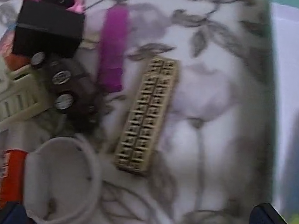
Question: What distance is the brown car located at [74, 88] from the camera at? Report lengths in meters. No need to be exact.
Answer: 0.16 meters

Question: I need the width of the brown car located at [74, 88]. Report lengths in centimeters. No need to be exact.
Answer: 3 centimeters

